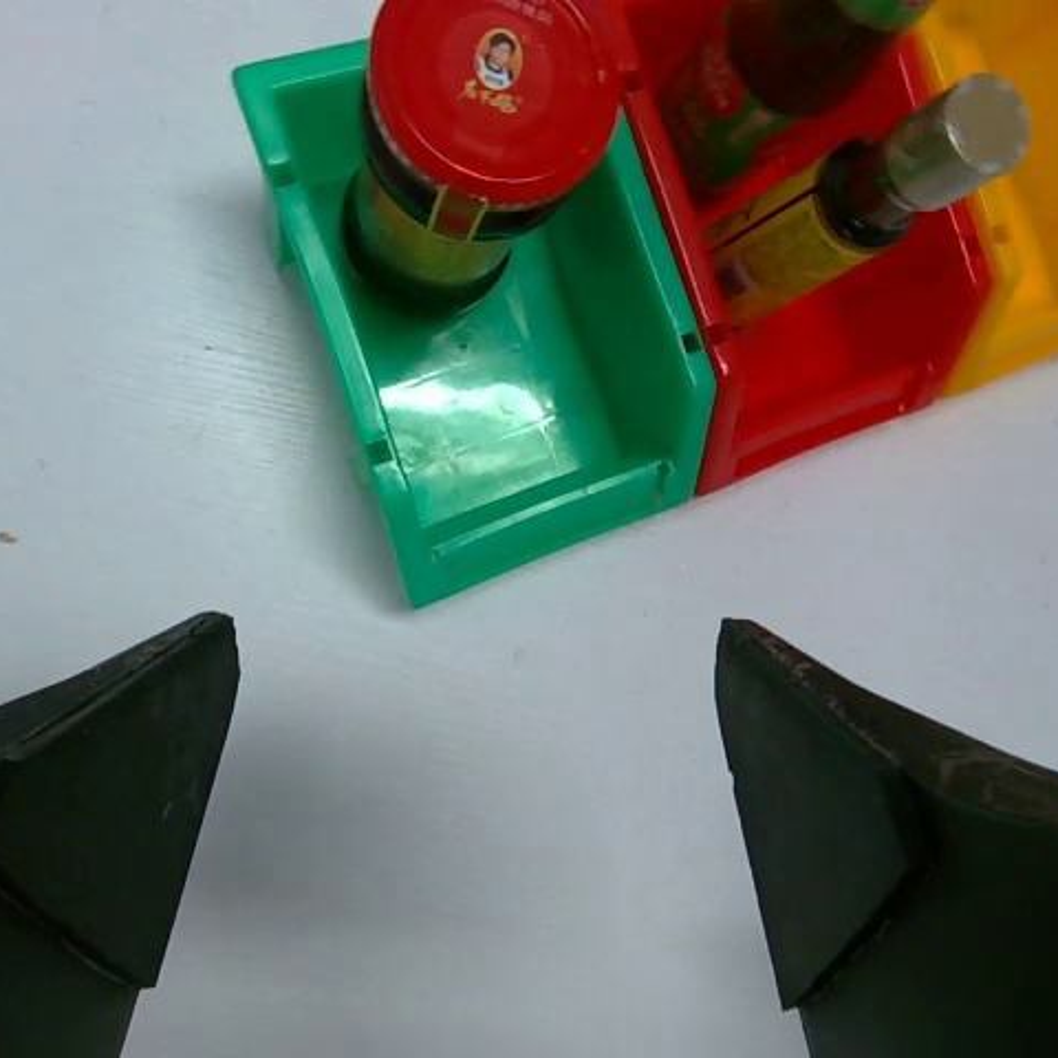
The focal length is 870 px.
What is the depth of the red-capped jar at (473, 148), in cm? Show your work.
Real size ~ 6.0 cm
Edges: (365, 132), (594, 167)
Apparent size = sqrt((594 - 365)**2 + (167 - 132)**2) = 232 px
Depth = focal length * real size / apparent size = 870 * 6.0 / 232 = 22.5 cm
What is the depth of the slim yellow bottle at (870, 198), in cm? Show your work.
Real size ~ 3.5 cm
Edges: (840, 146), (896, 241)
Apparent size = sqrt((896 - 840)**2 + (241 - 146)**2) = 110 px
Depth = focal length * real size / apparent size = 870 * 3.5 / 110 = 27.7 cm
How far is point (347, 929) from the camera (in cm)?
34.1
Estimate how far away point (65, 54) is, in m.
0.320
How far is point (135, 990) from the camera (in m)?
0.111
